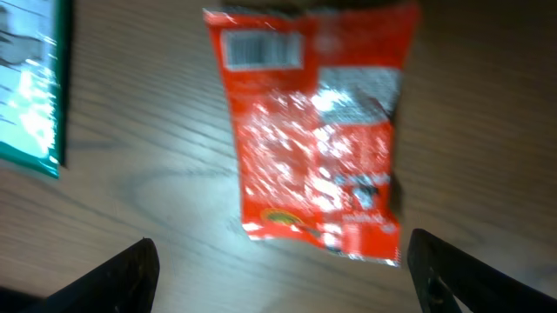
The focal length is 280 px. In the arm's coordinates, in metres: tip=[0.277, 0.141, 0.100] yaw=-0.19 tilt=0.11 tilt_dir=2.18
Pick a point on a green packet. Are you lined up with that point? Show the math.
Green packet: pixel (36, 20)
Going straight down, the gripper lands at: (287, 166)
Gap right in the picture ≈ -0.152 m
Gap up in the picture ≈ 0.083 m
Picture right, in the arm's axes = (cos(yaw), sin(yaw)) = (cos(-0.19), sin(-0.19)) = (0.982, -0.189)
Picture up, in the arm's axes = (-sin(yaw), cos(yaw)) = (0.189, 0.982)
Move = gap right * picture right + gap up * picture up = -0.152 * (0.982, -0.189) + 0.083 * (0.189, 0.982) = (-0.134, 0.110) m
New position = tip + move = (0.277, 0.141) + (-0.134, 0.110) = (0.143, 0.251) m
Distance to move = sqrt((-0.134)^2 + 0.110^2) = 0.173 m
Lined up (within 0.02 m)? 0.173 >= 0.02, so no
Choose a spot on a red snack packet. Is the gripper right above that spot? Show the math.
Red snack packet: pixel (310, 65)
Going straight down, the gripper lands at: (287, 166)
Gap right in the picture ≈ 0.011 m
Gap up in the picture ≈ 0.059 m
Picture right, in the arm's axes = (cos(yaw), sin(yaw)) = (cos(-0.19), sin(-0.19)) = (0.982, -0.189)
Picture up, in the arm's axes = (-sin(yaw), cos(yaw)) = (0.189, 0.982)
Move = gap right * picture right + gap up * picture up = 0.011 * (0.982, -0.189) + 0.059 * (0.189, 0.982) = (0.022, 0.056) m
New position = tip + move = (0.277, 0.141) + (0.022, 0.056) = (0.299, 0.197) m
Distance to move = sqrt(0.022^2 + 0.056^2) = 0.060 m
Lined up (within 0.02 m)? 0.060 >= 0.02, so no
